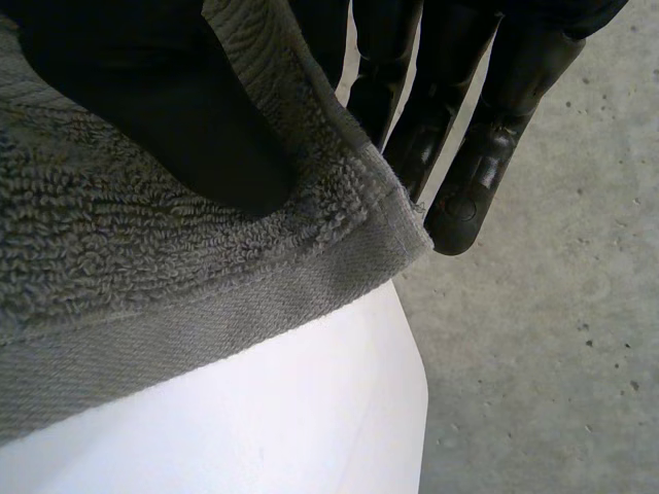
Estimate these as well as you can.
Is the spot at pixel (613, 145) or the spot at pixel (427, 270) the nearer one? The spot at pixel (613, 145).
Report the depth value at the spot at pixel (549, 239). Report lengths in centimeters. Roughly 49.0 cm.
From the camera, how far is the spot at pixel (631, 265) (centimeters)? Roughly 47.0 cm.
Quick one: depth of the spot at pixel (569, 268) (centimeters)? Roughly 49.1 cm.
